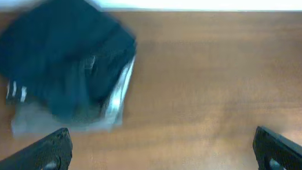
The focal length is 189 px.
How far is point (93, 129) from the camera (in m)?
0.48
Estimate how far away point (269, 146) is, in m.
0.08
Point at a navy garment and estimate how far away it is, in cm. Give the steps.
Location: (65, 47)
Endpoints: (18, 18), (112, 86)
Size in pixels = sqrt((112 - 18)^2 + (86 - 18)^2) = 116 px
Actual size ≈ 24.8 cm
Depth = focal length * actual size / size in pixels = 189 * 24.8 / 116 = 40.4 cm
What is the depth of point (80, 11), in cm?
43.4
